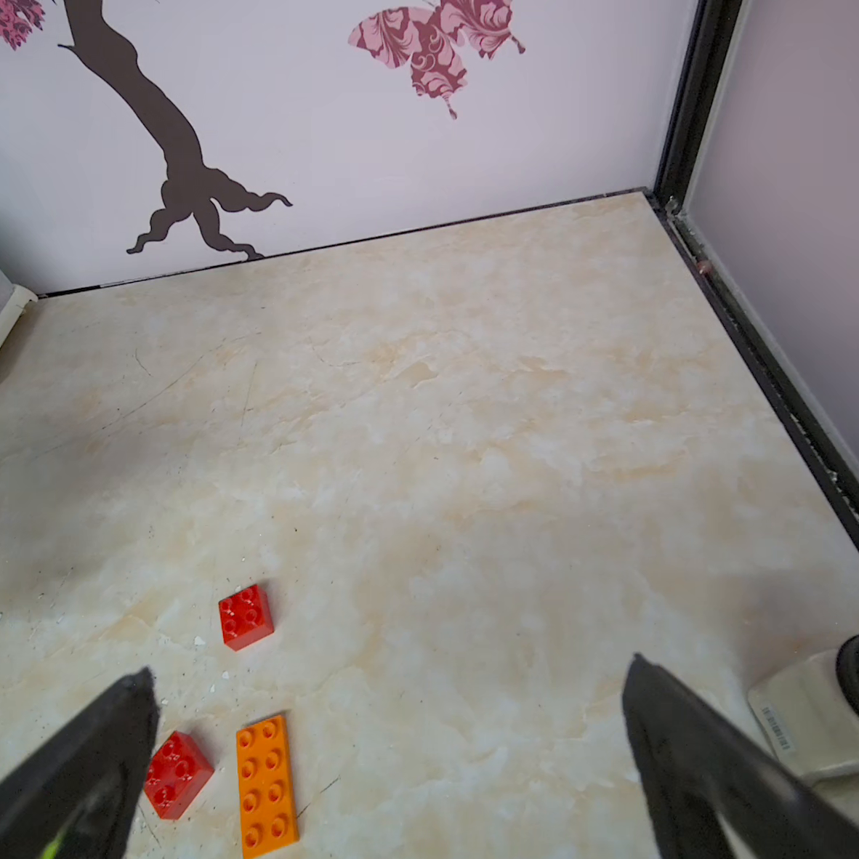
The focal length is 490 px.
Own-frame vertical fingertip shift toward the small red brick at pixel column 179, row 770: Down
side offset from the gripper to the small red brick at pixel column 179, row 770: 13.2 cm to the left
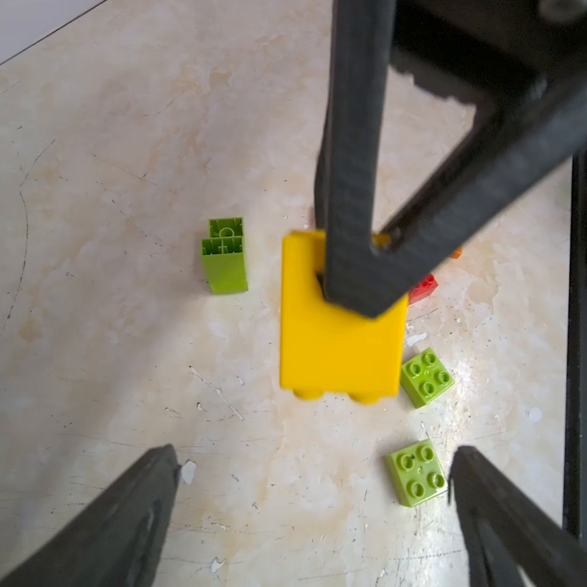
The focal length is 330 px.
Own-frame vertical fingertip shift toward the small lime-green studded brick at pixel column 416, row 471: Down
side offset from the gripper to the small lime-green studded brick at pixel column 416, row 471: 7.6 cm to the right
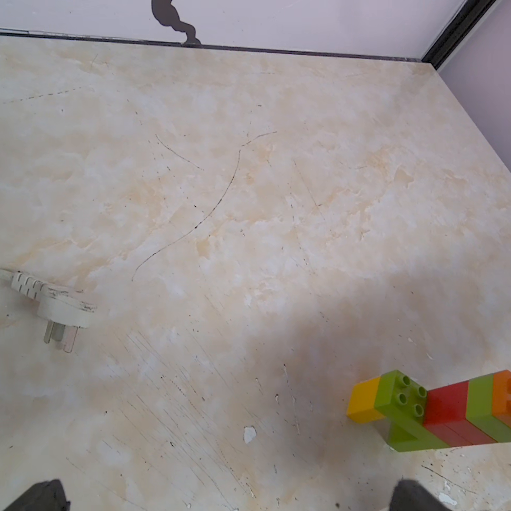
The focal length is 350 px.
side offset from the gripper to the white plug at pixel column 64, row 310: 10.9 cm to the left
